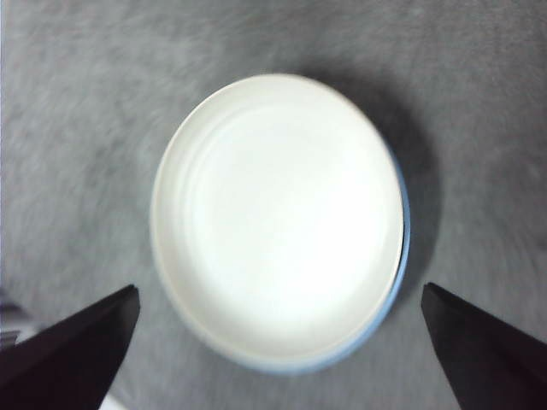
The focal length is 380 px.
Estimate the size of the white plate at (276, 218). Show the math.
Physical span ≈ 20.0 cm
Edge pixels: (276, 74), (276, 370)
Span in pixels = 370 − 74 = 296 px
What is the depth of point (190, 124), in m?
0.31
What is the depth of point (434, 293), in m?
0.11
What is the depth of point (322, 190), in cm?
26.4
